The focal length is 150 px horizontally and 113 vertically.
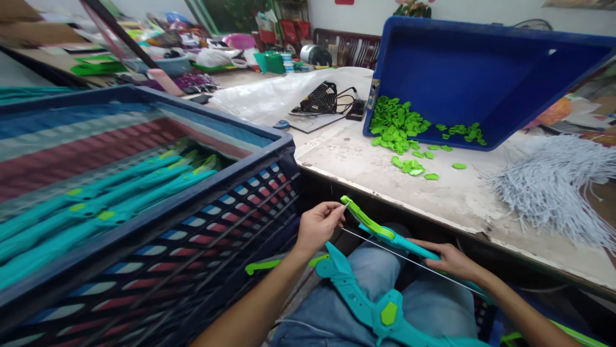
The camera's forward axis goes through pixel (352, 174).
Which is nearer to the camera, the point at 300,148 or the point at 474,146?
the point at 300,148

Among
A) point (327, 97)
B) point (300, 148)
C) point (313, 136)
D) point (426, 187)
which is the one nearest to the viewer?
point (426, 187)

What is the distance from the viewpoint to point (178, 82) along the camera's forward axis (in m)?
0.738

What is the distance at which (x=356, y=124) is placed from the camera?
62.2 cm

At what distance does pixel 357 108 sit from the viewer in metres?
0.661

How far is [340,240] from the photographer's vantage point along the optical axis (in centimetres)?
92.9

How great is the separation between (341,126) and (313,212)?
0.478 meters

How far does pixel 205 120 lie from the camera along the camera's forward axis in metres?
0.410

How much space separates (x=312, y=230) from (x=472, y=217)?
1.193ft

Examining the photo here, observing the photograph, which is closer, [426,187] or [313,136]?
[426,187]

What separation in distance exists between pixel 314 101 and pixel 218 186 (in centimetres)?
55.4

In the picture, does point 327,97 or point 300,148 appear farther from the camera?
point 327,97

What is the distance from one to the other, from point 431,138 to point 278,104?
1.832 ft

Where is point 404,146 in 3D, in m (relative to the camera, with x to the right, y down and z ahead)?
(0.175, -0.124, 0.517)

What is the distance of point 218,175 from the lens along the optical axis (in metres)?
0.240

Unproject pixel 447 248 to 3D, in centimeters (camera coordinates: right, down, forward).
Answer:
(19.9, 20.5, 32.1)

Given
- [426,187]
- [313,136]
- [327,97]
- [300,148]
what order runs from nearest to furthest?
1. [426,187]
2. [300,148]
3. [313,136]
4. [327,97]

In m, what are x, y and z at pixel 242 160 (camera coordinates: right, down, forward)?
(-0.188, -0.031, 0.262)

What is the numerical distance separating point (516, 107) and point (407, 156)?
0.383 metres

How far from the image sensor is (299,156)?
0.468m

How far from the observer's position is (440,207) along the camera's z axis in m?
0.374

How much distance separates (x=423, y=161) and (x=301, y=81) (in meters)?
0.528

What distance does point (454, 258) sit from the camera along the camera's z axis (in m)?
0.305
